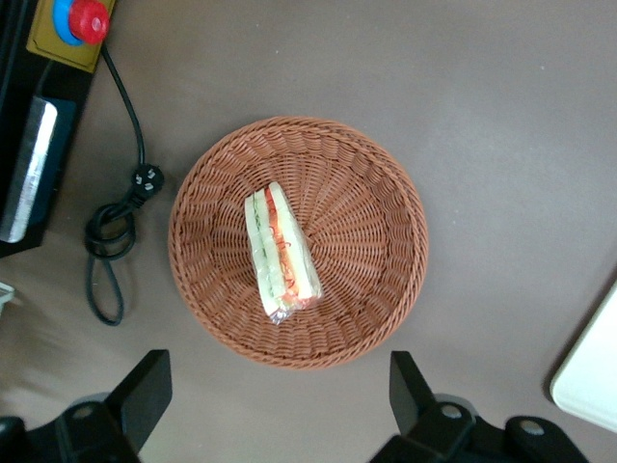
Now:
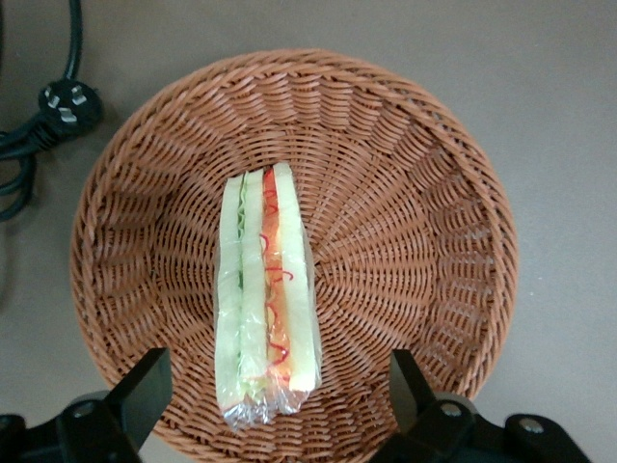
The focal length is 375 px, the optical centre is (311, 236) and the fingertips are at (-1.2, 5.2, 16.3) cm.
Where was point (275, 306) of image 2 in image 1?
[284, 261]
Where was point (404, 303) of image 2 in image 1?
[369, 247]
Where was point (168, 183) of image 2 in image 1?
[211, 209]
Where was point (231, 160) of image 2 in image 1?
[244, 187]
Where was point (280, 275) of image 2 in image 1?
[283, 245]
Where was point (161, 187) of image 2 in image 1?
[208, 212]
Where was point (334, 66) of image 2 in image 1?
[286, 123]
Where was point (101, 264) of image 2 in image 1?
[187, 264]
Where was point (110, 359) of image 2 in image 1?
[206, 316]
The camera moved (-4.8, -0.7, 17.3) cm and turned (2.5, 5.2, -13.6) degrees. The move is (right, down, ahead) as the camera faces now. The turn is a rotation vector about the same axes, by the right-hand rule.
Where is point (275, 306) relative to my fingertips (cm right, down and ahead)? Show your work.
In image 1: (284, 261)
Lens distortion: small
With the camera's turn undone = (284, 261) rotated by (-2.5, -5.2, 13.6) degrees = (242, 266)
Shift in y = 266 − 306 = -40 px
Pixels from centre = 266 − 236 = 30 px
Depth = (focal length × move down − pixels from centre × move ahead) / shift = (375 × (-0.7) − 30 × 17.3) / (-40) = (-262.5 − 519) / (-40) = -781.5 / (-40) = 19.5 cm
Right of the camera = (x − centre x) × depth / focal length = (275 − 311) × 19.5 / 375 = -1.9 cm
Down from the camera = (y − centre y) × depth / focal length = (306 − 236) × 19.5 / 375 = 3.6 cm
Offset = (right, down, depth) − fingertips = (-1.9, 3.6, 19.5) − (-1.2, 5.2, 16.3) = (-0.7, -1.6, 3.2) cm
Between the fingers? no
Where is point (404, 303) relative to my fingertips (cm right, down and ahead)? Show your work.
In image 1: (369, 247)
Lens distortion: small
With the camera's turn undone = (369, 247) rotated by (-2.5, -5.2, 13.6) degrees = (329, 272)
Shift in x = 329 − 404 = -75 px
Pixels from centre = 329 − 311 = 18 px
Depth = (focal length × move right − pixels from centre × move ahead) / shift = (375 × (-4.8) − 18 × 17.3) / (-75) = (-1800 − 311.4) / (-75) = -2111.4 / (-75) = 28.2 cm
Right of the camera = (x − centre x) × depth / focal length = (404 − 311) × 28.2 / 375 = 7.0 cm
Down from the camera = (y − centre y) × depth / focal length = (303 − 236) × 28.2 / 375 = 5.0 cm
Offset = (right, down, depth) − fingertips = (7.0, 5.0, 28.2) − (-1.2, 5.2, 16.3) = (8.2, -0.2, 11.9) cm
Between the fingers? no
